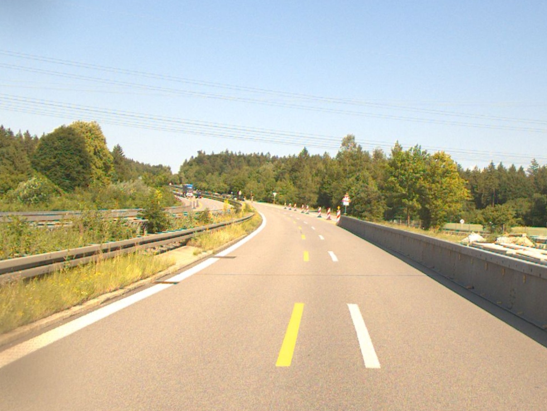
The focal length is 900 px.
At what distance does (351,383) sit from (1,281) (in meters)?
5.94

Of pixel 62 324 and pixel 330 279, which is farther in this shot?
pixel 330 279

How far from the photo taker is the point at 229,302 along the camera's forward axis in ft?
48.7

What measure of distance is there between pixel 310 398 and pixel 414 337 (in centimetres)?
370

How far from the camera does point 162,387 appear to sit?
7.89 meters

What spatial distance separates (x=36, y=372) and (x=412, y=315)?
6.30 metres

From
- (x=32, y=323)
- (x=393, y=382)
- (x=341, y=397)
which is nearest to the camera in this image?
(x=341, y=397)

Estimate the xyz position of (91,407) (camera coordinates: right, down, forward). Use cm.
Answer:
(-140, 149, 707)

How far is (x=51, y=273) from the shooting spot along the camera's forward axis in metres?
14.6

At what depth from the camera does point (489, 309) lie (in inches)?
546

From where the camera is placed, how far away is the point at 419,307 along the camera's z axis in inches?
553

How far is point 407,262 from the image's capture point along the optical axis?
25.6 m

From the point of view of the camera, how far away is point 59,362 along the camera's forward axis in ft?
29.8

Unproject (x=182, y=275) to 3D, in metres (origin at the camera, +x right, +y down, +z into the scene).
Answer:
(-2.06, 1.51, 20.52)

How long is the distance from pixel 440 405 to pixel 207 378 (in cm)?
223

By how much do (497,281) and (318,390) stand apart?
8.35 meters

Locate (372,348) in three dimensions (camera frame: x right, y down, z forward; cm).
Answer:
(111, 152, 1002)

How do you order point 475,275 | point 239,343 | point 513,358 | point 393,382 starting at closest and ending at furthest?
point 393,382, point 513,358, point 239,343, point 475,275

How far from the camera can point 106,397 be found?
24.6 ft

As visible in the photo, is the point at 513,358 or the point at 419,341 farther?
the point at 419,341

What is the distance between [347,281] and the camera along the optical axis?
19220 mm

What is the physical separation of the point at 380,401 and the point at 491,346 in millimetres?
3333
